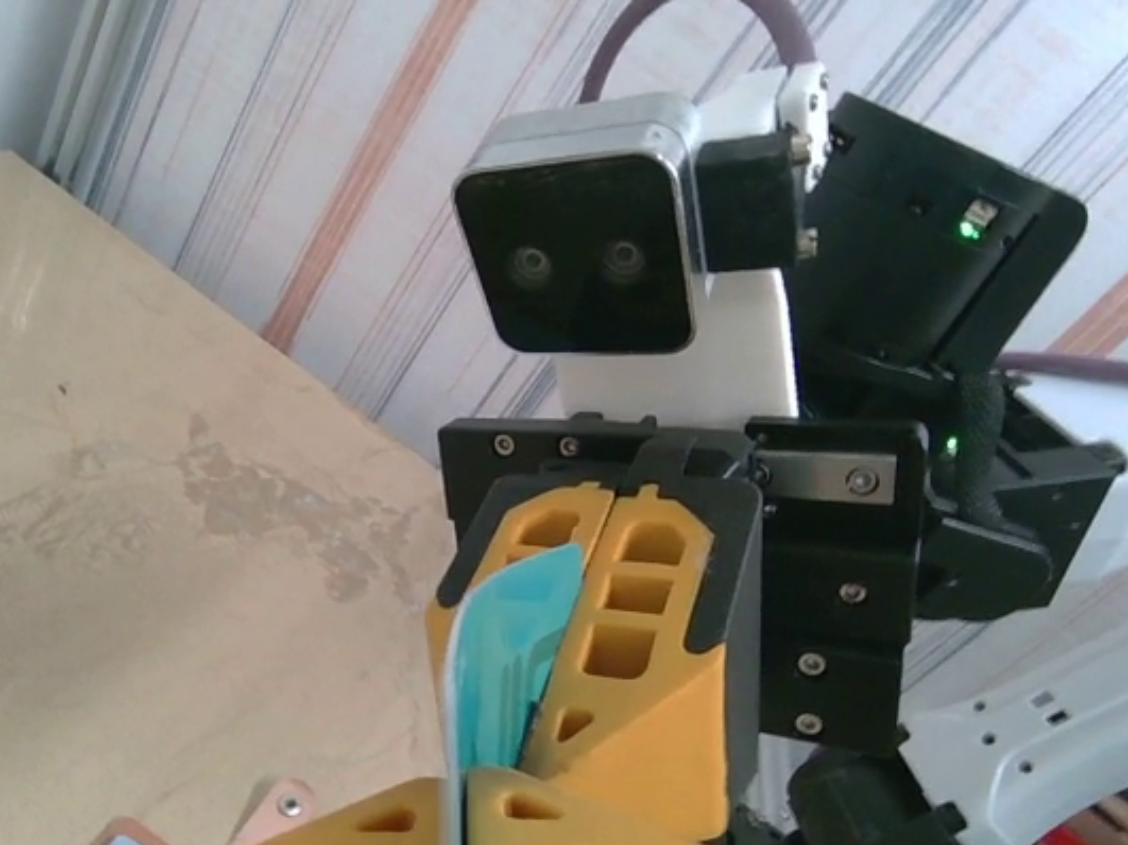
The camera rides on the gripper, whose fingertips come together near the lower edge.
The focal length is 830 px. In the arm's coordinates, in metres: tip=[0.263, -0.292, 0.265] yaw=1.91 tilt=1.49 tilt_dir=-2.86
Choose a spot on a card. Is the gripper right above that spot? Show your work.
Card: at (515, 648)
Spot straight below the gripper: below the image
Gap right in the image ≈ 0.010 m
Gap up in the image ≈ 0.031 m
Image right, in the arm's axes = (cos(yaw), sin(yaw)) = (cos(1.91), sin(1.91)) = (-0.333, 0.943)
Image up, in the arm's axes = (-sin(yaw), cos(yaw)) = (-0.943, -0.333)
Move = gap right × image right + gap up × image up = 0.010 × (-0.333, 0.943) + 0.031 × (-0.943, -0.333) = (-0.033, -0.001) m
Goal = tip + move = (0.263, -0.292) + (-0.033, -0.001) = (0.230, -0.293) m
Length of the move = √((-0.033)² + (-0.001)²) = 0.033 m
Lined up (within 0.02 m)? 0.033 ≥ 0.02, so no
